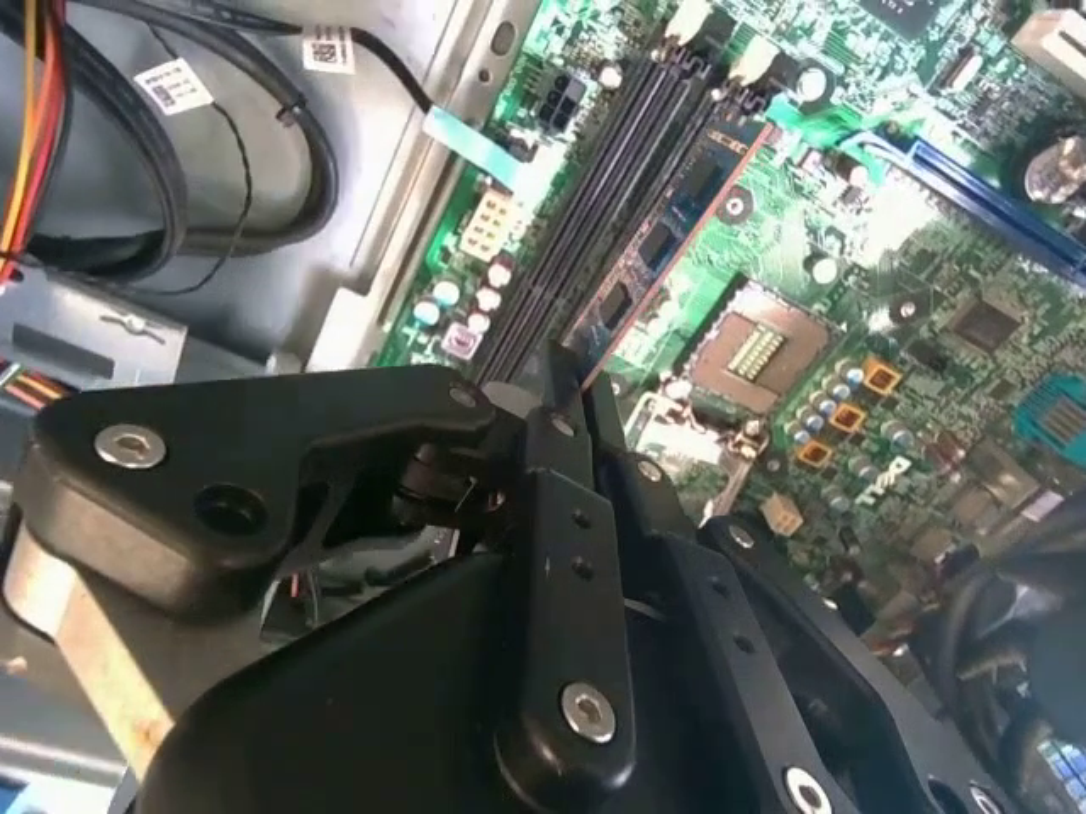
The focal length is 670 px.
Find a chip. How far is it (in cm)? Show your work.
Position in the image: (986, 326)
Edge pixels: (971, 345), (996, 307)
Span in the image = √((996 - 971)² + (345 - 307)²) = 45 px
True span ≈ 1.5 cm
Distance = focal length × true span / span in the image = 670 × 1.5 / 45 = 22.3 cm
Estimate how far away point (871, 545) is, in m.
0.287
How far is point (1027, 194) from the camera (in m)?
0.205
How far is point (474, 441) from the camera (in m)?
0.107
